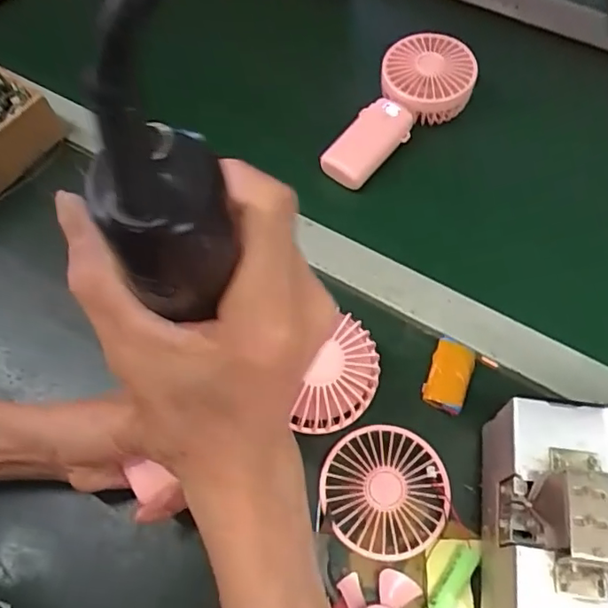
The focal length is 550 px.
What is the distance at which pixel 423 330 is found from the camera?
43.8 cm

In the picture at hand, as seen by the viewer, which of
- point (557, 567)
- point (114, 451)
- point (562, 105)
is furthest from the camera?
point (562, 105)

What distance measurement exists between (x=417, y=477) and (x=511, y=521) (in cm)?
7.9

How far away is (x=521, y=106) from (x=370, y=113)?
14.3 cm

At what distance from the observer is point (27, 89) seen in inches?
19.87

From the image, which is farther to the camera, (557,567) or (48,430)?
(48,430)

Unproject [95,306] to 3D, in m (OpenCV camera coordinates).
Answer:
(-0.071, 0.001, 0.188)

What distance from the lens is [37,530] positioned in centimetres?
37.9

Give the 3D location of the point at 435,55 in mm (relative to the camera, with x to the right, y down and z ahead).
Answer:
(126, -239, 531)

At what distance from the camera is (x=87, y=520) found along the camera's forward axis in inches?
15.14

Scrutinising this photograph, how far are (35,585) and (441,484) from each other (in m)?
0.280

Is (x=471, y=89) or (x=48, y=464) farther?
(x=471, y=89)

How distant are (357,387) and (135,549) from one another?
0.189 meters

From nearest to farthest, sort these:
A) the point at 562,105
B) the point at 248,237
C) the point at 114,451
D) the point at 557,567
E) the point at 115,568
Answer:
1. the point at 248,237
2. the point at 557,567
3. the point at 114,451
4. the point at 115,568
5. the point at 562,105

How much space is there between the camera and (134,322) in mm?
189

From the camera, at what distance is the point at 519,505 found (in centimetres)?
31.4

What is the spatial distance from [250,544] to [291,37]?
2.592 ft

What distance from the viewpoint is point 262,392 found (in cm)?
19.3

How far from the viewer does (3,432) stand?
35.3 cm

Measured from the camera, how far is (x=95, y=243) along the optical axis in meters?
0.178

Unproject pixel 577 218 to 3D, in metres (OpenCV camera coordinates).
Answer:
(0.248, -0.077, 0.500)

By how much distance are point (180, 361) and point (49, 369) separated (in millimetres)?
314

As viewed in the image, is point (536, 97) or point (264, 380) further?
point (536, 97)
